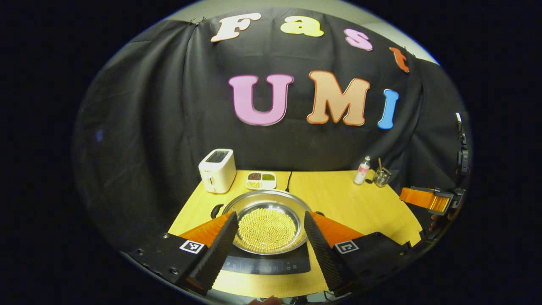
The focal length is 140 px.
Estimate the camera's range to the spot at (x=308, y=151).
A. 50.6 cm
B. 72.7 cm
B

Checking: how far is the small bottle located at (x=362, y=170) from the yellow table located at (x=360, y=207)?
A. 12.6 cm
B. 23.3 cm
B

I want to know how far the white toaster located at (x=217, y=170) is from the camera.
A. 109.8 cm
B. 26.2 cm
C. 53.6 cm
C

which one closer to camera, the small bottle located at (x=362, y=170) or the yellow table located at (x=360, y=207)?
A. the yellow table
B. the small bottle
A

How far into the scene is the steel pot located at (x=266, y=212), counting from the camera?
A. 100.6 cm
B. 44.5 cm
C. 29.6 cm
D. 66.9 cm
B

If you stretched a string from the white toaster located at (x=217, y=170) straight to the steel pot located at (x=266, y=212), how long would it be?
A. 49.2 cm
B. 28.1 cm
B

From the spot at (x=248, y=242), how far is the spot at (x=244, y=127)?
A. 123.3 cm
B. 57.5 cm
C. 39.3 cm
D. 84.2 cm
B

